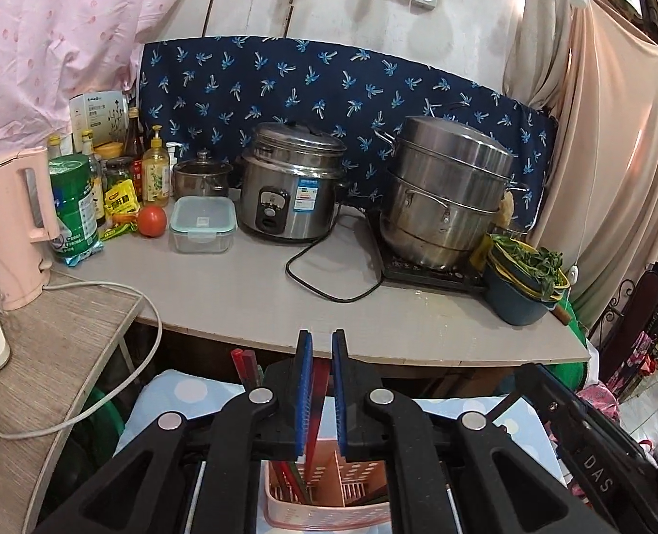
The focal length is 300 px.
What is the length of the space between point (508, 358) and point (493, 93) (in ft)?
2.679

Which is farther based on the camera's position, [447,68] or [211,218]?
[447,68]

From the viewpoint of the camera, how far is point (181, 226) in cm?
56.1

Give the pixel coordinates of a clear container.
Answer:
(202, 224)

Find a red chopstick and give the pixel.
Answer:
(318, 402)

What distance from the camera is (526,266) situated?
55.2 cm

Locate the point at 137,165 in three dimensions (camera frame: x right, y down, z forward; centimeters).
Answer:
(-51.8, -27.3, 65.3)

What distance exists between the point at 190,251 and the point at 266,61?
0.596 m

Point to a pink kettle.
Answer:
(10, 232)

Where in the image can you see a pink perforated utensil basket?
(322, 508)

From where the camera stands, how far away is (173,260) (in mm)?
567

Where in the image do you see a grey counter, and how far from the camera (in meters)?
(273, 295), 0.550 meters

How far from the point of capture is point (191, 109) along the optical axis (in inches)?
31.21

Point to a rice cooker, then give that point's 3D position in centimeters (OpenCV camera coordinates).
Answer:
[290, 183], at (-8.2, -18.1, 62.3)

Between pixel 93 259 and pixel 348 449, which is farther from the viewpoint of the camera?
pixel 93 259

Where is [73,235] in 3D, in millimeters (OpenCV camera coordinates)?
(-511, -60, 431)

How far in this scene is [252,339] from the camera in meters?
0.447

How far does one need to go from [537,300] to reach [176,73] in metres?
1.183

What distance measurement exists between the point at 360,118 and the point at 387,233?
1.272 feet

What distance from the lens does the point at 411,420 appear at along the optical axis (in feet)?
0.215

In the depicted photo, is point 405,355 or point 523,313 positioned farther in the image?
point 523,313

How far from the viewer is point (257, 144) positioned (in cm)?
62.4

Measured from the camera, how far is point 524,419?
1.351 feet
